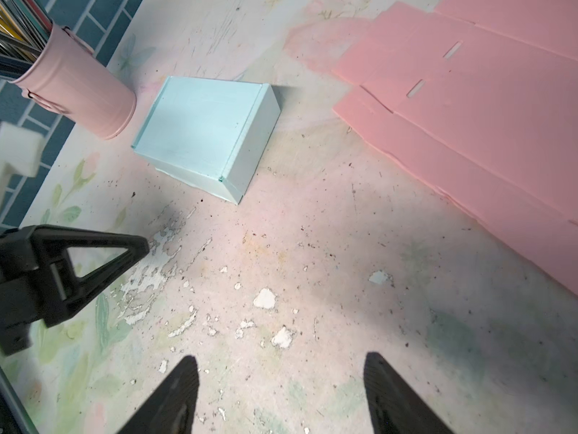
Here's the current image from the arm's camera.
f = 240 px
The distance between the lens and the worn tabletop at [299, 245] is 0.230 m.
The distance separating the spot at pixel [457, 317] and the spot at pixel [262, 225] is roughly 0.172 m.
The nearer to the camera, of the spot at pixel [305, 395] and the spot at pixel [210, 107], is the spot at pixel [305, 395].
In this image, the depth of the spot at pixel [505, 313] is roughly 0.169 m.
